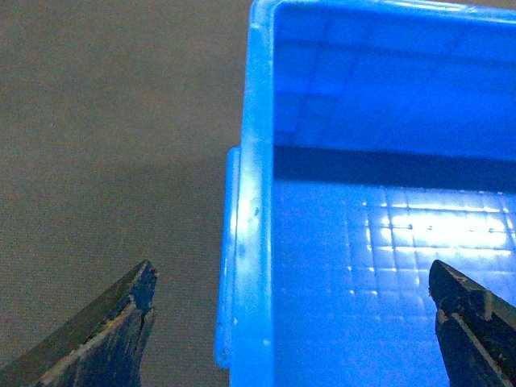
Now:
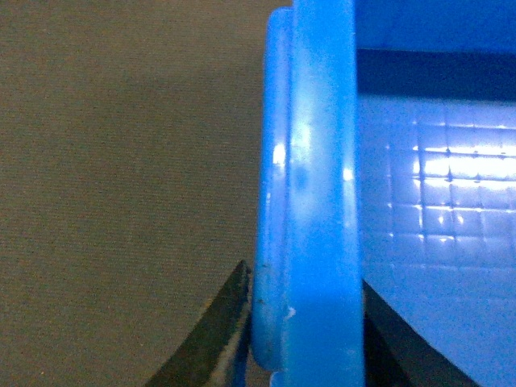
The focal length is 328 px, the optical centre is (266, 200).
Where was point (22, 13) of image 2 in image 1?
[32, 110]
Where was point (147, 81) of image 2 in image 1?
[133, 167]
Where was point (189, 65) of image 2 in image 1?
[168, 156]
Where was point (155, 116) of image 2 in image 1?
[138, 195]
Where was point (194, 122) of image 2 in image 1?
[170, 200]
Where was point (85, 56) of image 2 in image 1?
[82, 146]
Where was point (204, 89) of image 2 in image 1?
[179, 174]
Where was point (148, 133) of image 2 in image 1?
[131, 209]
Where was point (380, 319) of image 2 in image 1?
on the gripper
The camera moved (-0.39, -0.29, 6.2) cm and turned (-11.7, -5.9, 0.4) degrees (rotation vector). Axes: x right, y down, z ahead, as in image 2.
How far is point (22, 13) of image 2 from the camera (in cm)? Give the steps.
Match in image 1: (32, 110)
Lens distortion: small
With the camera's turn undone = (32, 110) rotated by (11.7, 5.9, -0.4) degrees = (63, 43)
Disparity in x = 63 - 22 = 41 px
Pixels from centre = 63 - 266 = -203 px
Depth = (focal length × move right - pixels from centre × move ahead) / disparity = (328 × (-0.39) - (-203) × 6.2) / 41 = (-127.92 - (-1258.6)) / 41 = 1130.68 / 41 = 27.6 cm
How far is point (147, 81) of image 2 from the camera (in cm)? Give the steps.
Match in image 1: (133, 167)
Lens distortion: small
With the camera's turn undone = (133, 167) rotated by (11.7, 5.9, -0.4) degrees = (166, 100)
Disparity in x = 166 - 147 = 19 px
Pixels from centre = 166 - 266 = -100 px
Depth = (focal length × move right - pixels from centre × move ahead) / disparity = (328 × (-0.39) - (-100) × 6.2) / 19 = (-127.92 - (-620)) / 19 = 492.08 / 19 = 25.9 cm
